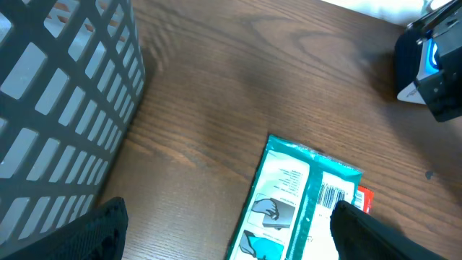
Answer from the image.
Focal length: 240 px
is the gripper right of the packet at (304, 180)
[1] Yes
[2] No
2
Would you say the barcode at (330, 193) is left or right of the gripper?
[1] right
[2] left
1
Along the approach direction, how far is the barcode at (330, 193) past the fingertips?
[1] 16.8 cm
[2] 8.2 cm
1
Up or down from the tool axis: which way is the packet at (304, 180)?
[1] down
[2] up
1
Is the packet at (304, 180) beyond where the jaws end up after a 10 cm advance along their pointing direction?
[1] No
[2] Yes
2
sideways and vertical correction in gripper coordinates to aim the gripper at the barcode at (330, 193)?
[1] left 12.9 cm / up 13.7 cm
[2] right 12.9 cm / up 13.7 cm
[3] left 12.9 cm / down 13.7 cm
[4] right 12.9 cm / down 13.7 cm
4
